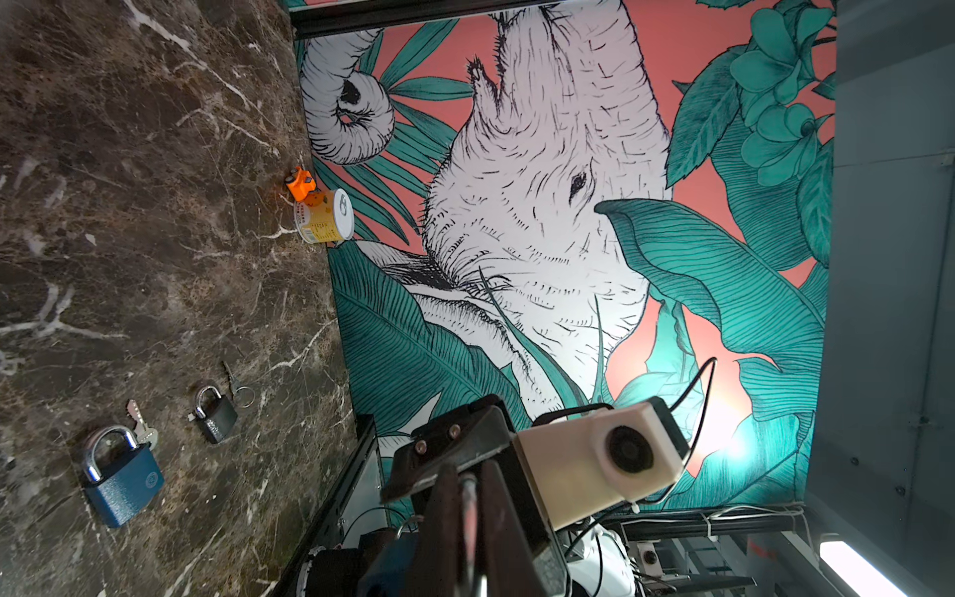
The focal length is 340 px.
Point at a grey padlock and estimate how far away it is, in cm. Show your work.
Location: (217, 421)
Edge pixels: (199, 390), (228, 434)
Size in pixels = √((228 − 199)² + (434 − 390)²) = 53 px
True size ≈ 4.7 cm
Depth = focal length × true size / size in pixels = 340 × 4.7 / 53 = 30.2 cm
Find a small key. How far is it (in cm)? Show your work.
Location: (147, 436)
Edge pixels: (126, 407), (156, 447)
Size in pixels = √((156 − 126)² + (447 − 407)²) = 50 px
True size ≈ 3.8 cm
Depth = focal length × true size / size in pixels = 340 × 3.8 / 50 = 25.8 cm
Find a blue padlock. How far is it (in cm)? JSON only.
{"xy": [124, 486], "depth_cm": 23.3}
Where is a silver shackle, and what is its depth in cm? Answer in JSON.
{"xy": [91, 469], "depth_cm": 21.8}
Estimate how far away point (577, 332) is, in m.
0.687
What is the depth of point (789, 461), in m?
0.723
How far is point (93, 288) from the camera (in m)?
0.238
